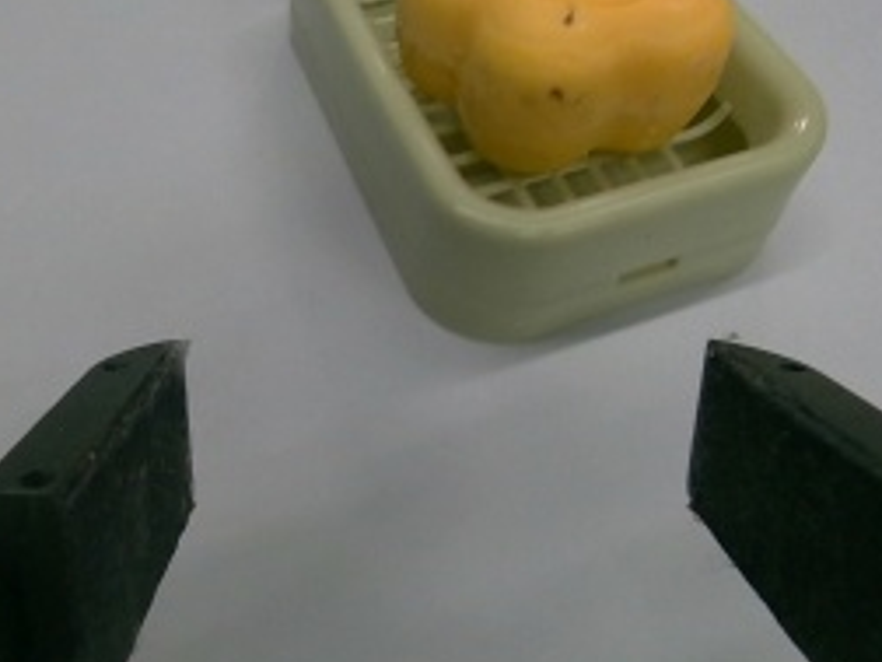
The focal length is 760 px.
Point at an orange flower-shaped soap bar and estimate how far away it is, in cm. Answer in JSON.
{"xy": [565, 22], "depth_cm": 13.4}
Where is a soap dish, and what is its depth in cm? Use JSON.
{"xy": [526, 253], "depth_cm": 13.7}
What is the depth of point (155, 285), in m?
0.166
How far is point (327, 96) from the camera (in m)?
0.184
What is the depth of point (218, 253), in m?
0.171
